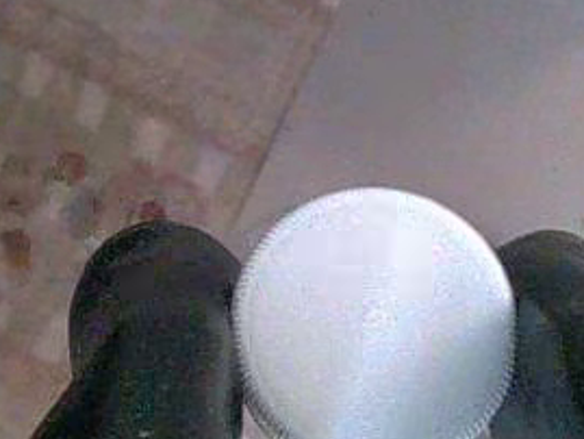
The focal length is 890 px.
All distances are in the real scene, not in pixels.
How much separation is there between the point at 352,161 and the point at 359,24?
4.06 inches

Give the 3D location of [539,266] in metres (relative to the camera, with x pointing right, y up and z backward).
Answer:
(0.025, -0.005, -0.089)

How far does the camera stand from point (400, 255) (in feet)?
0.288

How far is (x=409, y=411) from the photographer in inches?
3.39

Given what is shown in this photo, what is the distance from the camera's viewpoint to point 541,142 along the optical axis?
663mm

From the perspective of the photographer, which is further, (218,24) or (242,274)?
(218,24)

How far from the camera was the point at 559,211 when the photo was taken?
666mm

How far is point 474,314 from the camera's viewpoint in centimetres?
8.6

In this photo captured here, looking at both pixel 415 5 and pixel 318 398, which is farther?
pixel 415 5

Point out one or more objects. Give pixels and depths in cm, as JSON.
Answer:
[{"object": "floor", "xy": [511, 101], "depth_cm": 66.2}, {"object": "white ribbed cap", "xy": [374, 329], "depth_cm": 8.6}]

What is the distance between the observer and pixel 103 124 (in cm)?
69.7

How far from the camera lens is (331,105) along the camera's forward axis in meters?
0.677

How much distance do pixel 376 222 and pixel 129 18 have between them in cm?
63.4

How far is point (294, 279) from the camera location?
8.7 cm

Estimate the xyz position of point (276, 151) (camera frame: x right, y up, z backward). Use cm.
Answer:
(-1.1, 5.3, -68.4)

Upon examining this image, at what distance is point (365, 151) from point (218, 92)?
0.122 meters

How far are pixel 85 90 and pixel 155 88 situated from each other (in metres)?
0.056
